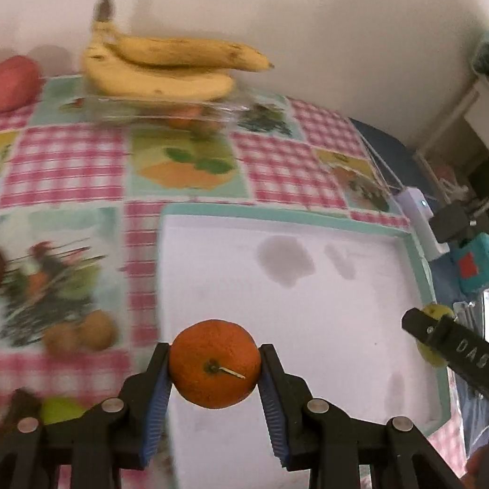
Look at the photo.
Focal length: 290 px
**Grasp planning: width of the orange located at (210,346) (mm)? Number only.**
33

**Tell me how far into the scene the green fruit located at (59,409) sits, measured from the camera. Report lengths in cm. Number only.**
14

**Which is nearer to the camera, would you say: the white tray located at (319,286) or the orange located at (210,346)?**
orange

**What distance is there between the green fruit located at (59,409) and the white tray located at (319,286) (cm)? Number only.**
23

